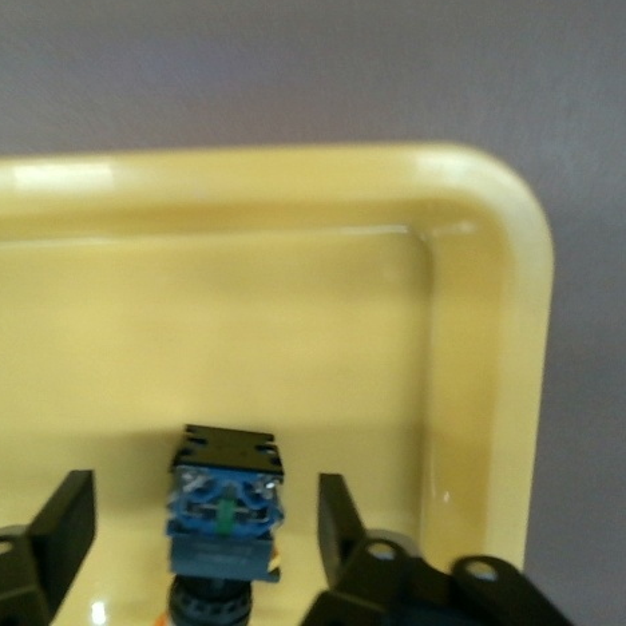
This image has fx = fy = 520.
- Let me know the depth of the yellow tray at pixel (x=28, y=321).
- Maybe 0.175 meters.
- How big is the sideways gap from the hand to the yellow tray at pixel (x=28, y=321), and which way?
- Around 0.062 meters to the left.
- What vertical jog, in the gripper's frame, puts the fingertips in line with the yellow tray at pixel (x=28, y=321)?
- Roughly 0.053 meters up.
